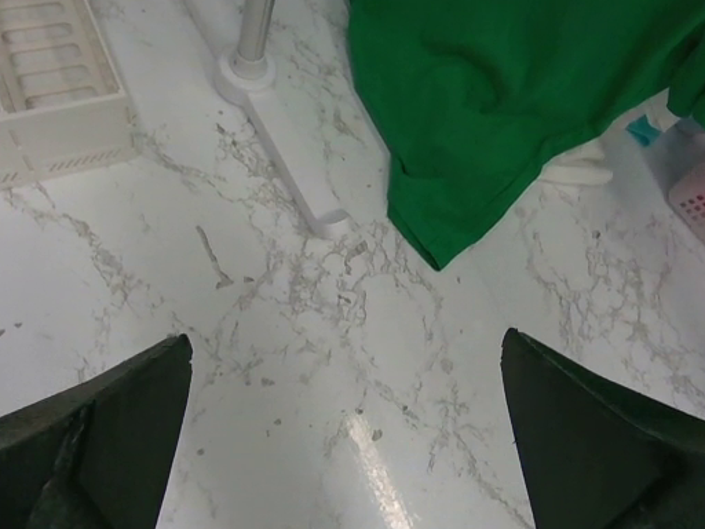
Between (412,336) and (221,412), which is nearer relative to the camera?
(221,412)

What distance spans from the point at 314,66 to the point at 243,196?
171mm

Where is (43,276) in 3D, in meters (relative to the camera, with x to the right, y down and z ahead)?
(-0.246, 0.009, 0.425)

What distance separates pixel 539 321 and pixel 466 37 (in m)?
0.291

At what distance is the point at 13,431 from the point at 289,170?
0.429 m

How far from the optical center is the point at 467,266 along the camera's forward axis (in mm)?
539

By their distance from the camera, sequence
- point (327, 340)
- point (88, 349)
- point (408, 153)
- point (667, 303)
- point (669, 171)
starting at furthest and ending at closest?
point (669, 171), point (667, 303), point (408, 153), point (327, 340), point (88, 349)

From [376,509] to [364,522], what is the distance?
0.015 m

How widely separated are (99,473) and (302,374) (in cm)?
36.8

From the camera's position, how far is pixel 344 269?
0.501 metres

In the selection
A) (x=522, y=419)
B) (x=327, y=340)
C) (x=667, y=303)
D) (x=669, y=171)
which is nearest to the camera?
(x=522, y=419)

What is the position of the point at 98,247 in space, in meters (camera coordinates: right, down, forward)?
(-0.210, -0.014, 0.444)

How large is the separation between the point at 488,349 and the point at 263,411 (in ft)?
0.723

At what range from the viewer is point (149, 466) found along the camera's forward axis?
11.6 cm

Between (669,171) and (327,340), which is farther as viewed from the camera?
(669,171)

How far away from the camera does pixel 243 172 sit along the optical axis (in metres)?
0.504

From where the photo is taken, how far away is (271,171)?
51.2 cm

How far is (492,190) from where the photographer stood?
57.0cm

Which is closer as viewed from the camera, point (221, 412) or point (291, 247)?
point (221, 412)

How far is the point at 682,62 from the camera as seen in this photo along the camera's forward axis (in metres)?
0.435

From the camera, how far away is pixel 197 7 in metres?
0.539

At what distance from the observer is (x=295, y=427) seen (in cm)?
44.1

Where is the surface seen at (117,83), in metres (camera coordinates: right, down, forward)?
(-0.176, -0.136, 0.406)
